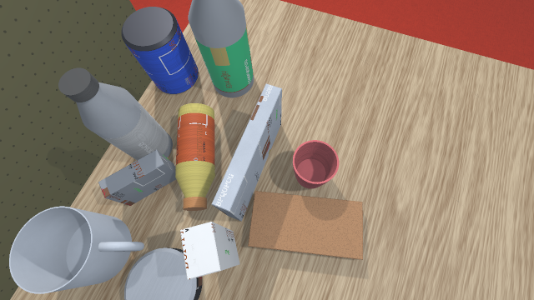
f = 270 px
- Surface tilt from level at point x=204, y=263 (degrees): 0
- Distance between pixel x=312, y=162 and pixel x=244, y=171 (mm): 131
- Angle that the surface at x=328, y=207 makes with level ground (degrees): 0
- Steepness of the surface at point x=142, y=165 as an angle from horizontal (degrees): 0
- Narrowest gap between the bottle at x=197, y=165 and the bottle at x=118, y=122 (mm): 17
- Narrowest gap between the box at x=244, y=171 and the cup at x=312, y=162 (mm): 38
